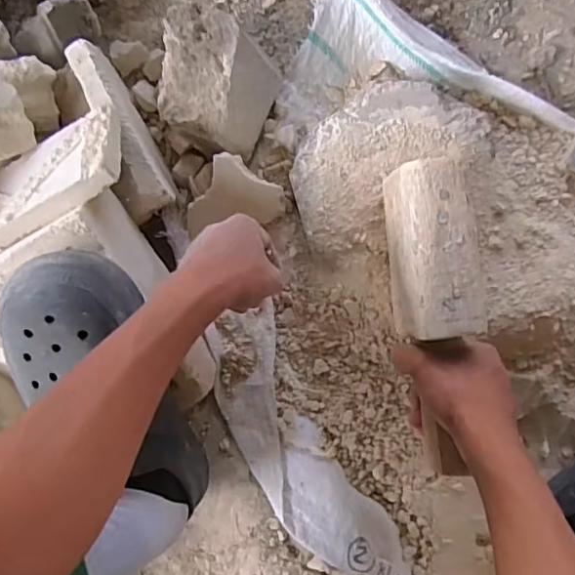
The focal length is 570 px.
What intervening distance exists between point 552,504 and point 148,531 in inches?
11.20

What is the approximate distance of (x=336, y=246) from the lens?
53.9 centimetres

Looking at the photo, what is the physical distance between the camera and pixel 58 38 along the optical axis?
1.843 feet

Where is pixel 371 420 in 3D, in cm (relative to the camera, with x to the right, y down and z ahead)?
(8.3, 13.2, 56.4)

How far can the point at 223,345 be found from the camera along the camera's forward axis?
1.865ft

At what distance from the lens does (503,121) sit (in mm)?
576

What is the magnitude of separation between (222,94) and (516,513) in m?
0.420

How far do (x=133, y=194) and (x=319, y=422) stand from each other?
11.11 inches

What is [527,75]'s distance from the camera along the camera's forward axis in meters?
0.598

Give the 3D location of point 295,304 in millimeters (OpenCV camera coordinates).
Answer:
(8, 17, 574)

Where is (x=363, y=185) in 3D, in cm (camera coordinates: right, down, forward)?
(7.2, -9.5, 53.7)

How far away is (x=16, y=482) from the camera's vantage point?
26.0cm

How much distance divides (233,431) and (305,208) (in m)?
0.232

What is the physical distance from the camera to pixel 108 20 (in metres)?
0.638

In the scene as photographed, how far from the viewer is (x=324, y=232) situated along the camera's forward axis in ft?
1.777

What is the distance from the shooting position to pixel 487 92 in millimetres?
575

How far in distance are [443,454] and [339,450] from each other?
13.1 centimetres

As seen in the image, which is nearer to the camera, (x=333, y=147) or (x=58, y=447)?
(x=58, y=447)

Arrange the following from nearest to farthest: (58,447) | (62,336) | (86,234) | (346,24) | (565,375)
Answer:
(58,447) < (62,336) < (86,234) < (565,375) < (346,24)

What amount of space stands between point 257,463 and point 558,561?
0.974 ft

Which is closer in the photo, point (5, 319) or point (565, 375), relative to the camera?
point (5, 319)

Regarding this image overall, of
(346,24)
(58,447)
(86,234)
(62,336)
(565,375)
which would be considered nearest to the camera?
(58,447)

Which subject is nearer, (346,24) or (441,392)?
(441,392)
